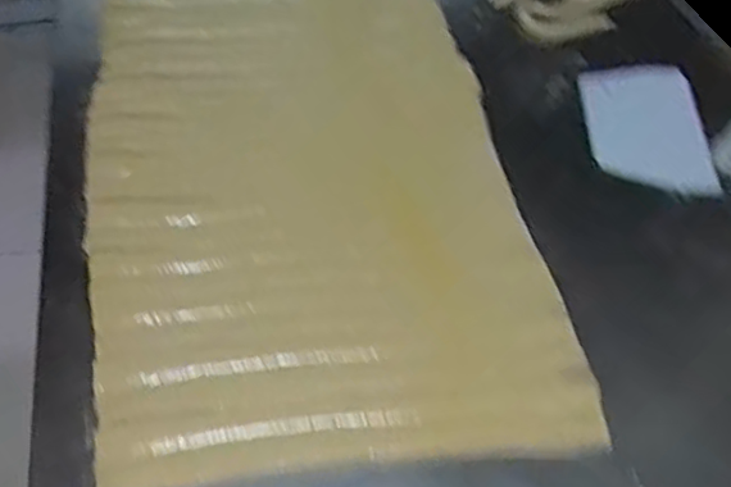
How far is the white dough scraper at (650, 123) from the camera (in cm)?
75.1
